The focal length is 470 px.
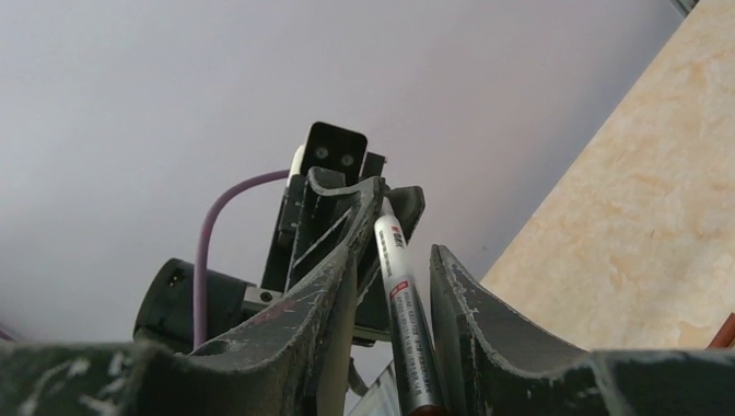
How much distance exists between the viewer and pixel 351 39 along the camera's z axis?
64.7cm

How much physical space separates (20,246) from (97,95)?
22.6 cm

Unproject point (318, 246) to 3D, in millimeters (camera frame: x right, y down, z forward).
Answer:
(-23, 18, 229)

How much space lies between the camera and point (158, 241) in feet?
2.233

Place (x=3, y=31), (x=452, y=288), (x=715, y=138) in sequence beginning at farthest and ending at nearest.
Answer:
(x=3, y=31), (x=715, y=138), (x=452, y=288)

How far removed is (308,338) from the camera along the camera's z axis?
3.23 inches

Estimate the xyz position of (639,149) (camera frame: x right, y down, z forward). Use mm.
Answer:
(362, -78, 596)

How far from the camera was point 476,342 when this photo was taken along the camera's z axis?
7.9 centimetres

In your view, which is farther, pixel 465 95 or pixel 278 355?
pixel 465 95

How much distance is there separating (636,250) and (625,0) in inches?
16.70

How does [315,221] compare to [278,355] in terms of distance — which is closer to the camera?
[278,355]

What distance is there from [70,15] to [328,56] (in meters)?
0.313

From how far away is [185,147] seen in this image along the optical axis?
652 mm

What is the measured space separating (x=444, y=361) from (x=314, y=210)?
0.547ft

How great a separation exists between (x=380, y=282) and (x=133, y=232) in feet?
1.841

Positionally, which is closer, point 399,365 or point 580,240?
point 399,365

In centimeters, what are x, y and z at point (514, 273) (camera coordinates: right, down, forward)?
(21.3, 9.3, 66.9)

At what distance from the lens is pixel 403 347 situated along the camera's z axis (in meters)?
0.115

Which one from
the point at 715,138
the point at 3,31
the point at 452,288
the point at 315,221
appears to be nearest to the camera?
the point at 452,288

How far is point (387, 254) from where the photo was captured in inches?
6.19

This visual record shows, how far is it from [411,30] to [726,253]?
468 mm

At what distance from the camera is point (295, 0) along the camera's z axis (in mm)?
622

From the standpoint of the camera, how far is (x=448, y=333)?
0.104 metres
